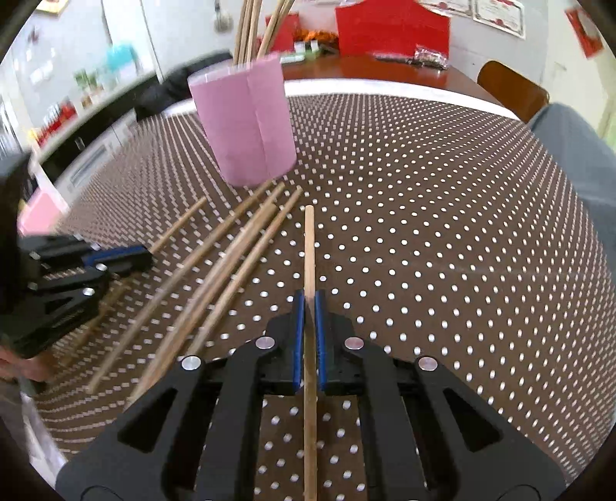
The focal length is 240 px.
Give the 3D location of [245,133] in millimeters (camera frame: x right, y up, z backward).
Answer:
(-51, 83, -172)

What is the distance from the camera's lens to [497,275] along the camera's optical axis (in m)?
0.127

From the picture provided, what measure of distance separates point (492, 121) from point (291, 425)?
45.0 cm

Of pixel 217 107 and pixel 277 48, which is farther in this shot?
pixel 277 48

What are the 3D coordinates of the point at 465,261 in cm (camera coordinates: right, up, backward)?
(10.8, -1.7, -13.9)

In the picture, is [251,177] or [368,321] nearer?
[368,321]

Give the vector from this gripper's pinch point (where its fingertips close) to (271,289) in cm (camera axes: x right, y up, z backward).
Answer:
(-2.5, 0.4, -1.8)

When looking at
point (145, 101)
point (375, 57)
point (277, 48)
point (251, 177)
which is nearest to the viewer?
point (251, 177)

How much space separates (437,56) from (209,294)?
0.905m

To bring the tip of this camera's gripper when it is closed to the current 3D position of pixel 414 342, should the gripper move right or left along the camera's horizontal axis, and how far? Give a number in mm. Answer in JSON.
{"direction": "right", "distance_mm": 57}

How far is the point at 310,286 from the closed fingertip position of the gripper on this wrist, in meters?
0.009

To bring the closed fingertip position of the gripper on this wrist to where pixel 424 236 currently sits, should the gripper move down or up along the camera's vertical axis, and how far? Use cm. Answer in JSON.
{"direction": "up", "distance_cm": 3.7}

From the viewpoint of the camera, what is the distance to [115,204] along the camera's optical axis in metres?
0.241

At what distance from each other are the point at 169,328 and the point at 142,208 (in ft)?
0.527

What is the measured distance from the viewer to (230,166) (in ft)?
0.660

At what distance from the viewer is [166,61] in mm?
903

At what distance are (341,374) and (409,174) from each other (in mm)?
186

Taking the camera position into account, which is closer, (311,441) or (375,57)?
(311,441)

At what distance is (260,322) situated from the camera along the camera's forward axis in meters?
0.134

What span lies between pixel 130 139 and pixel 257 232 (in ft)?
1.585

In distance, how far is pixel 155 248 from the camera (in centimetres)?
18.0

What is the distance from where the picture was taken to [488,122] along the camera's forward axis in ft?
0.865

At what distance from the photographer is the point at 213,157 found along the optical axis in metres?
0.261

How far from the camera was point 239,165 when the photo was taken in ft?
0.652

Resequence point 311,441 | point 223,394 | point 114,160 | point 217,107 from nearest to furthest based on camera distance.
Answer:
point 223,394 < point 311,441 < point 217,107 < point 114,160

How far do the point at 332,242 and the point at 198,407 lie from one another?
0.430ft

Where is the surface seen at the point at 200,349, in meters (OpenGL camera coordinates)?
(-0.067, -0.069, -0.125)
